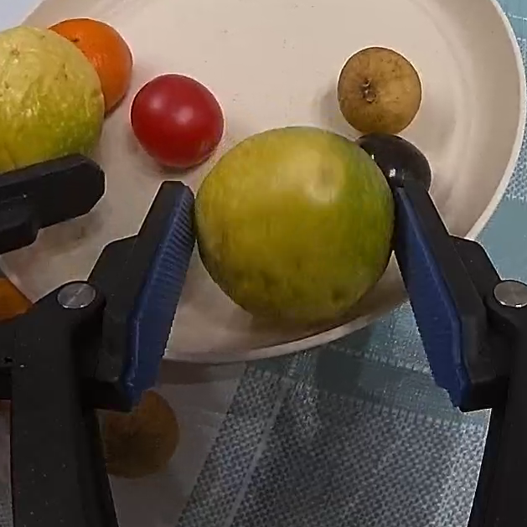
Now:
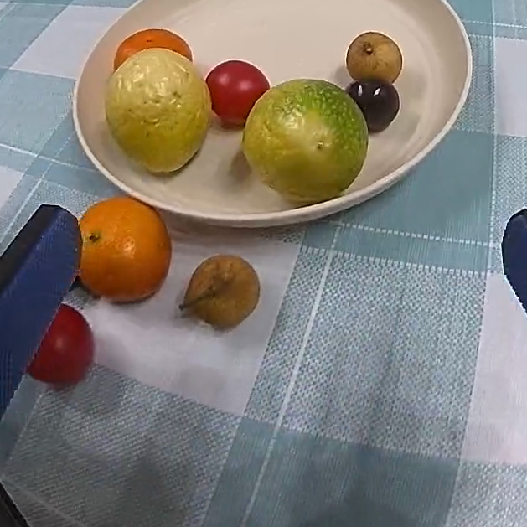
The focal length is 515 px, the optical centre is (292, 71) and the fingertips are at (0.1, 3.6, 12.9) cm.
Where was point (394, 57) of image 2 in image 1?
[408, 99]
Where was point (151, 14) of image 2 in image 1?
out of view
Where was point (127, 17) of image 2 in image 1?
out of view
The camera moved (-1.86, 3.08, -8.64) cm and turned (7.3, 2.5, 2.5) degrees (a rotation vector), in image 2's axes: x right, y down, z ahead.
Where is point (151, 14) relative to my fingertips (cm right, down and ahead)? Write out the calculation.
In image 1: out of view, so can't triangulate
Depth by eye ≈ 32.1 cm
Right of the camera ≈ -9.1 cm
Down from the camera ≈ -3.6 cm
From the fingertips = (right, down, depth) − fingertips = (-9.1, -3.6, 32.1) − (0.1, 3.6, 12.9) = (-9.2, -7.2, 19.2) cm
Between the fingers? no
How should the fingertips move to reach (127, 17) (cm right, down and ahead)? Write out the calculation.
In image 1: out of view, so can't triangulate
Depth by eye ≈ 30.9 cm
Right of the camera ≈ -10.3 cm
Down from the camera ≈ -3.4 cm
From the fingertips = (right, down, depth) − fingertips = (-10.3, -3.4, 30.9) − (0.1, 3.6, 12.9) = (-10.4, -7.0, 18.0) cm
Between the fingers? no
